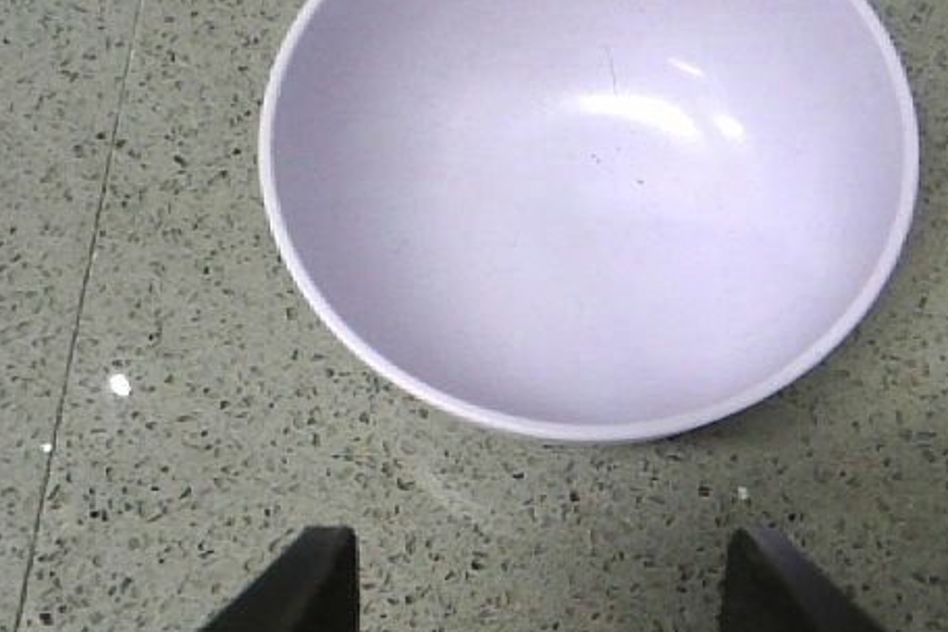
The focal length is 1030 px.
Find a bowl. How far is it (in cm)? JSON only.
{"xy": [589, 154], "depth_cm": 26.4}
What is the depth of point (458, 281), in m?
0.247
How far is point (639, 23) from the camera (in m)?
0.257
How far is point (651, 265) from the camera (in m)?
0.252
